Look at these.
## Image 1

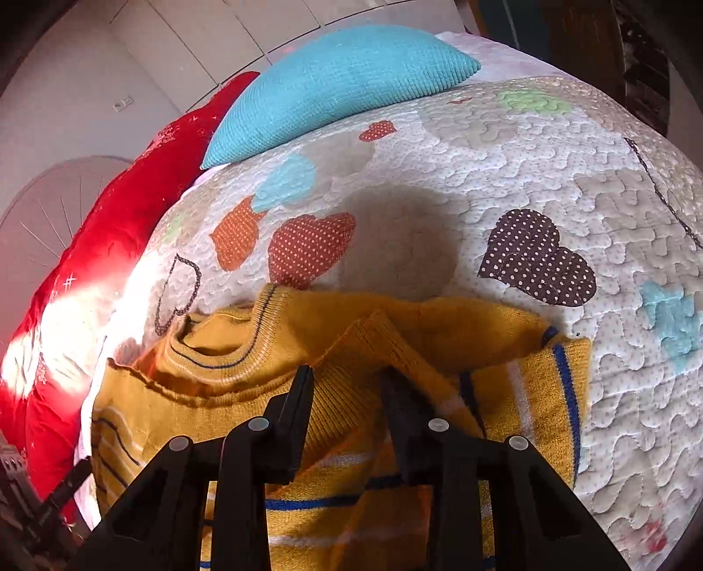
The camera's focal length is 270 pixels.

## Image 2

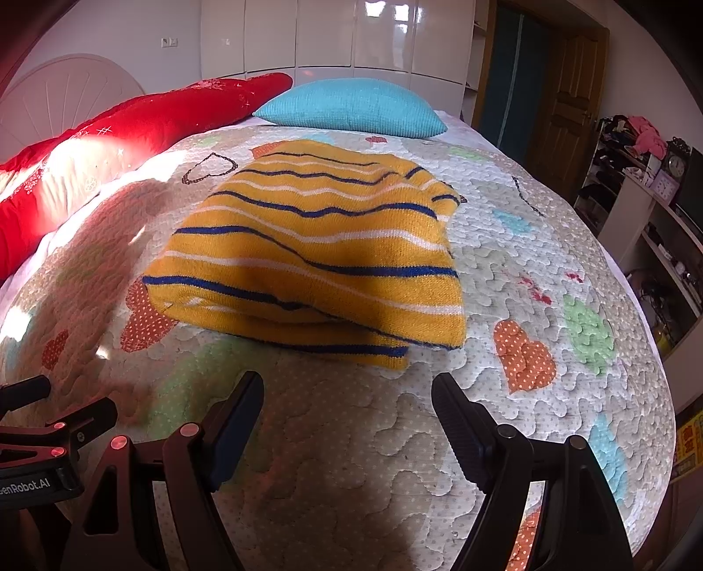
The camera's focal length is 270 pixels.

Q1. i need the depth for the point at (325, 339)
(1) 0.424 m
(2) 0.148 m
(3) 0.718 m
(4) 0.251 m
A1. 2

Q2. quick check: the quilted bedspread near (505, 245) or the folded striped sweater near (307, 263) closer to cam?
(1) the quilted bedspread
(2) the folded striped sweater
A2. 2

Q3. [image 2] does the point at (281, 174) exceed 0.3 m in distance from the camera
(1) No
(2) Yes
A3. 1

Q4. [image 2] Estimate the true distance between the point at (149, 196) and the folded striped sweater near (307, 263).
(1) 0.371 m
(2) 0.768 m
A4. 1

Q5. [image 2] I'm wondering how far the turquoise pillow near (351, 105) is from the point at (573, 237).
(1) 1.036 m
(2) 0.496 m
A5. 2

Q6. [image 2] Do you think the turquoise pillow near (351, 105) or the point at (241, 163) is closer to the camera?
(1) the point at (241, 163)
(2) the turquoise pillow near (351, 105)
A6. 1

